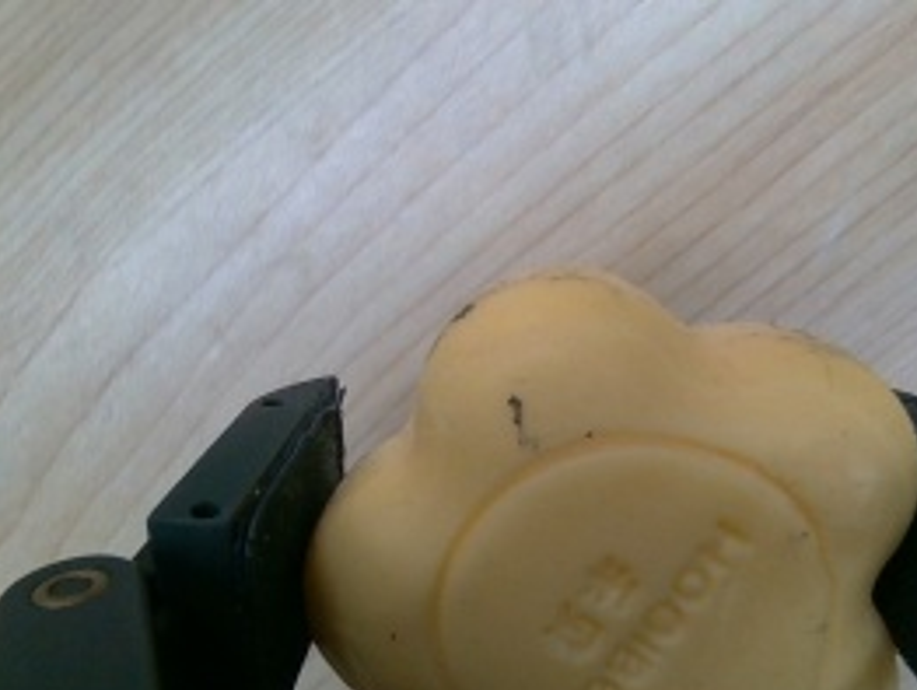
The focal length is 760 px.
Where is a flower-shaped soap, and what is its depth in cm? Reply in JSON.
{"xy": [603, 548], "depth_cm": 6.2}
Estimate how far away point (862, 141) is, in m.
0.128
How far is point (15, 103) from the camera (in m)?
0.128
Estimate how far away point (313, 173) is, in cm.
12.9
